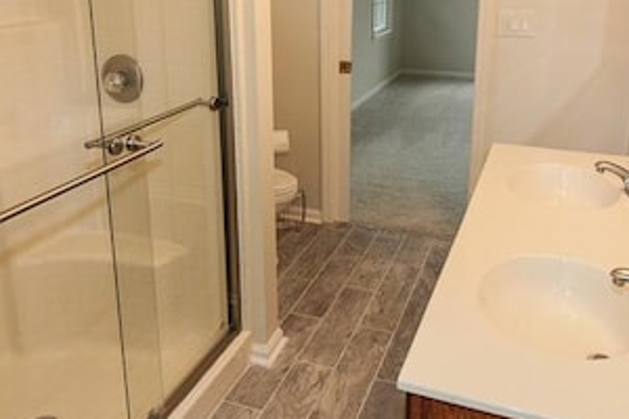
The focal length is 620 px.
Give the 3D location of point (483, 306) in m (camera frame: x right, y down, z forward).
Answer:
(0.38, 0.21, 1.41)

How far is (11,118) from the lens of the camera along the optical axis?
2.13 metres

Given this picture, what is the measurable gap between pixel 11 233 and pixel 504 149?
6.11ft

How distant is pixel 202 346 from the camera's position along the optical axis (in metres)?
2.33

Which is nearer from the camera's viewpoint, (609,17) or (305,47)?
(609,17)

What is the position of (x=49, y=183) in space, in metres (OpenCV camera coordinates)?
(-0.96, -0.10, 2.24)

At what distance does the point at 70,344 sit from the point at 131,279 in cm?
36

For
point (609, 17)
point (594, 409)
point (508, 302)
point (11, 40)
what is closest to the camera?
point (594, 409)

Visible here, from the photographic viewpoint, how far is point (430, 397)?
113 cm

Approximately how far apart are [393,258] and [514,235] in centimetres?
167

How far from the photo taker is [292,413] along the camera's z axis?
2.23 meters

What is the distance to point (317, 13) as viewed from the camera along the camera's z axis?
3.27m

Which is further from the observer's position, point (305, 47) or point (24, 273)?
point (305, 47)

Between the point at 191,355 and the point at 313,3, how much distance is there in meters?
1.97

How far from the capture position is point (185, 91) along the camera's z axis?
213cm

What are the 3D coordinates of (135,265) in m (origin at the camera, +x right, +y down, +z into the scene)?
(-0.63, 0.19, 2.20)

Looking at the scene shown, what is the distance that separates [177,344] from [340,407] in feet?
2.04

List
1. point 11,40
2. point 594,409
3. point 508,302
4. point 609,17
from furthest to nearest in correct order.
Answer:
point 609,17, point 11,40, point 508,302, point 594,409

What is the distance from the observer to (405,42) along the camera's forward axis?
8.45 metres

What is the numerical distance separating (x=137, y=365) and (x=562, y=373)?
1.40 metres

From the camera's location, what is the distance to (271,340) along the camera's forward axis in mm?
2500

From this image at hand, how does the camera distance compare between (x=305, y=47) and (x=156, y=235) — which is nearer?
(x=156, y=235)

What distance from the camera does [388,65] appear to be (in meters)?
8.00
